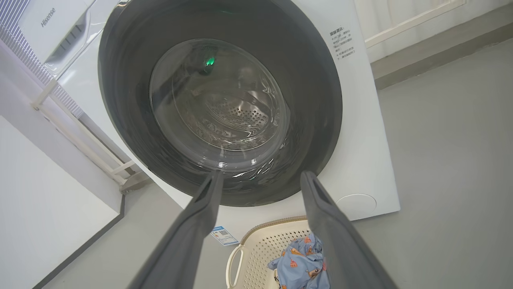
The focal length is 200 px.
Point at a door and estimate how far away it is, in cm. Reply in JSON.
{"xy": [220, 100], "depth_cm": 43.9}
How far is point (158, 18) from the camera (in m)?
0.30
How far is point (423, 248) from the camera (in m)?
0.43
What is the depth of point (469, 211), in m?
0.43
